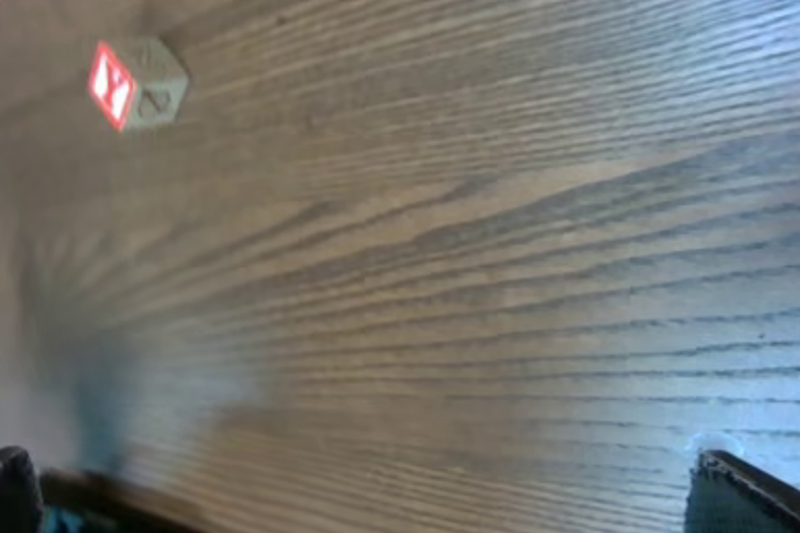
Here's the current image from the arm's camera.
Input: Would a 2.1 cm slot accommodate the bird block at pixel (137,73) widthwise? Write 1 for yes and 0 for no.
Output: 0
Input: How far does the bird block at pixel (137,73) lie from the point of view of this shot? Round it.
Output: Approx. 30 cm.
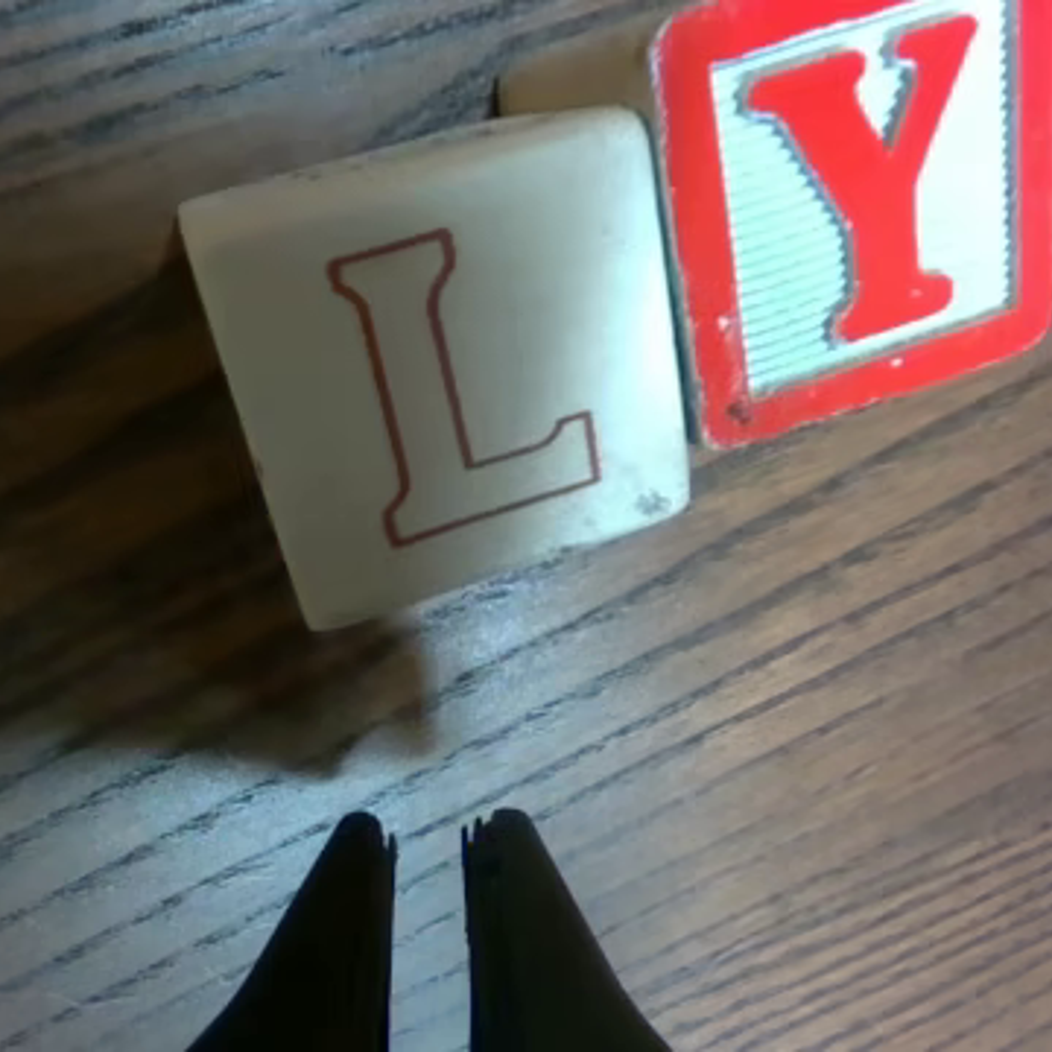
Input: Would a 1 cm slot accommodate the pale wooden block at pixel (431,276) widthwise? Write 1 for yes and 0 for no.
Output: 0
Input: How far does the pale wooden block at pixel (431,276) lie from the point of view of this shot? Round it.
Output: Approx. 6 cm.
